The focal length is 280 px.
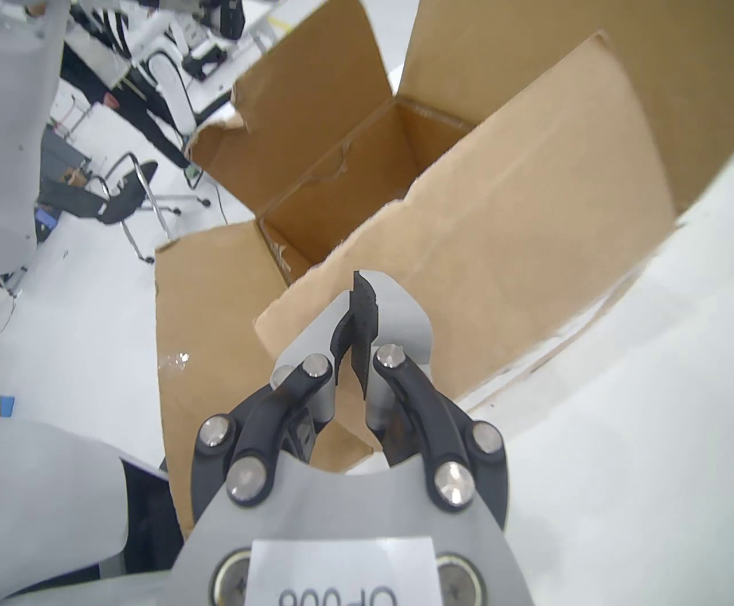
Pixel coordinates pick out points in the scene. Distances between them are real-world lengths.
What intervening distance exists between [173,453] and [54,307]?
12.721ft

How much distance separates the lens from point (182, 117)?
1773 mm

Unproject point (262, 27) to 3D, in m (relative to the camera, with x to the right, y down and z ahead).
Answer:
(-0.548, -1.584, 1.531)

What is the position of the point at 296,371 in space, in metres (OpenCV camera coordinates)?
(-0.018, 0.023, 0.084)

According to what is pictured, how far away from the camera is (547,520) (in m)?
0.231

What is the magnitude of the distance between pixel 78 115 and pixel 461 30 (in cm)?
678.4

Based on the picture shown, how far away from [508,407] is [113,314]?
2.694 metres

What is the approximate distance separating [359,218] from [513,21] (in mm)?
266

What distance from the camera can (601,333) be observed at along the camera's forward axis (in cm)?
26.9

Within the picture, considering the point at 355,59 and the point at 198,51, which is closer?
the point at 355,59

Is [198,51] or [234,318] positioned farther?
[198,51]

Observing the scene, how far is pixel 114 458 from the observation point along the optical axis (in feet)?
1.301

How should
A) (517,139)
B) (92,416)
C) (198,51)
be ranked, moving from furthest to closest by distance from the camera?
(198,51), (92,416), (517,139)

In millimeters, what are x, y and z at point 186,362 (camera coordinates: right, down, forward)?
(-133, 54, 214)

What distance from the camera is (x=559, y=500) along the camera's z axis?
0.233 meters

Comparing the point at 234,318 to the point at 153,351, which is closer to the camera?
the point at 234,318

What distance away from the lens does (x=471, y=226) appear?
13.9 cm

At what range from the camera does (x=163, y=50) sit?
150.7cm

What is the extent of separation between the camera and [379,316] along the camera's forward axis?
0.097 meters

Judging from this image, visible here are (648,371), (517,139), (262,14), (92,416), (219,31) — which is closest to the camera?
(517,139)

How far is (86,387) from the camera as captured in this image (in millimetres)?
1860

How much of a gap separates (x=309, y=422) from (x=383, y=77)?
360mm
